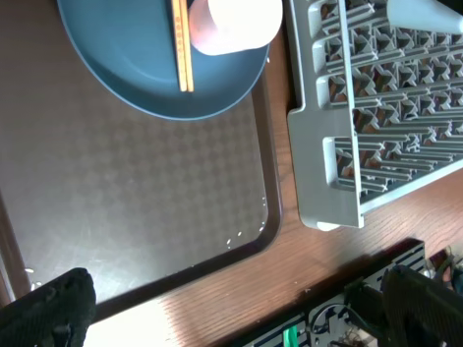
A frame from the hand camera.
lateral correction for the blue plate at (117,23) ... left
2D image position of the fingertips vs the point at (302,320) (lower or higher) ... higher
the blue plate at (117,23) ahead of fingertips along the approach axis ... 26.5 cm
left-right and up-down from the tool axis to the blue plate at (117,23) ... 11.4 cm to the left, 6.5 cm up
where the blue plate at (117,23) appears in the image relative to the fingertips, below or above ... above
